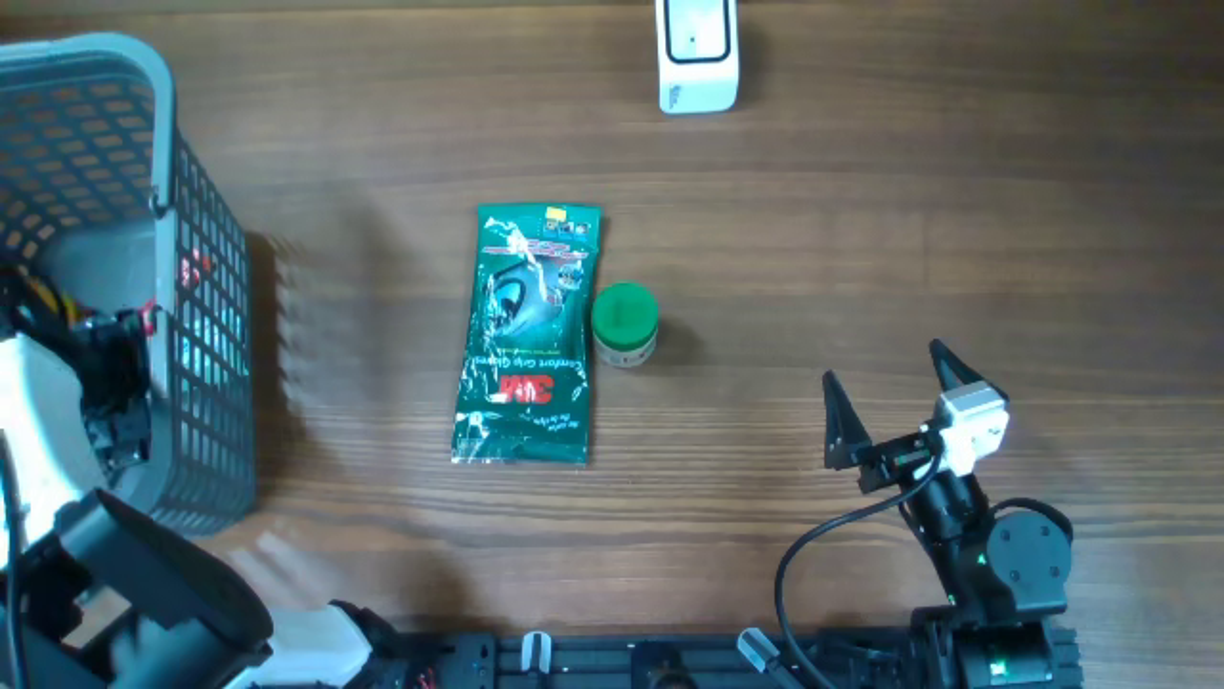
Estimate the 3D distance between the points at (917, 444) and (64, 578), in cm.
56.6
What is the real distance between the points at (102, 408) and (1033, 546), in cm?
69.5
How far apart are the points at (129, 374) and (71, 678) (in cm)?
34.9
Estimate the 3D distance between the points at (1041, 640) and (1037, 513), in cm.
11.1
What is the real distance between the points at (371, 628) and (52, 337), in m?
0.32
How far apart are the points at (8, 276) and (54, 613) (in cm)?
30.8
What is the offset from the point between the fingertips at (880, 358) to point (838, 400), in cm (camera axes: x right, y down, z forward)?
-4.4, 3.4, -3.3
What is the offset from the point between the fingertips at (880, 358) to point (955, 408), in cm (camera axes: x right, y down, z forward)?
6.5, 4.2, 0.4
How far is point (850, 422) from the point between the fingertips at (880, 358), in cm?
8.0
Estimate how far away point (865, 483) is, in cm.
71.4
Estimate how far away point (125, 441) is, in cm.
71.5
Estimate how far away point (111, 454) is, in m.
0.73
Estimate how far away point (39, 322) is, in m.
0.56
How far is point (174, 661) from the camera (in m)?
0.44
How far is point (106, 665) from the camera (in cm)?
44.3
